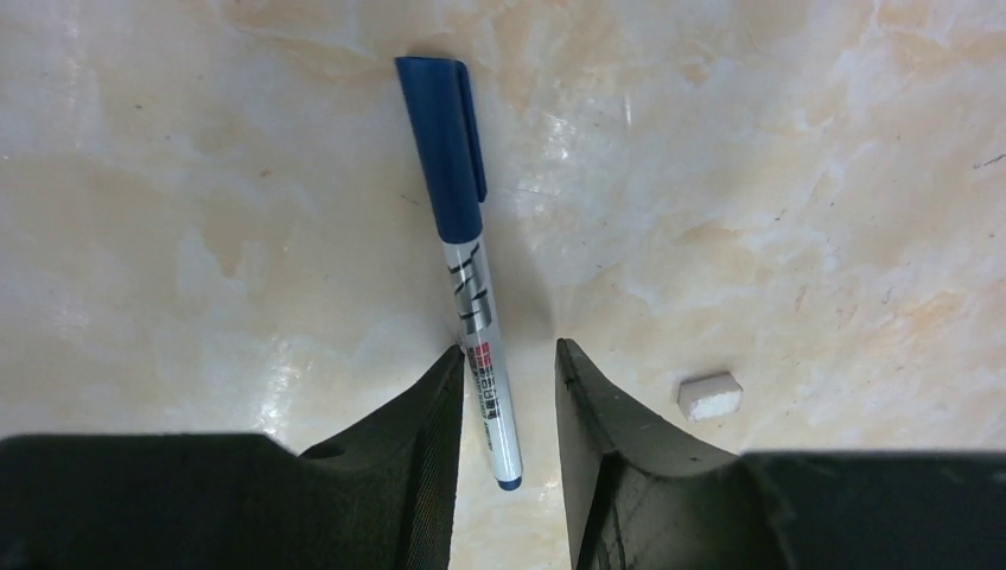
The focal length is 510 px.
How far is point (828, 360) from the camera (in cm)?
19.7
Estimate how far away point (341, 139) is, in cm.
11.2
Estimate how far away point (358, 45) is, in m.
0.103
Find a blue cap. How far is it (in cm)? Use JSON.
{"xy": [431, 76], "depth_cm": 10.4}
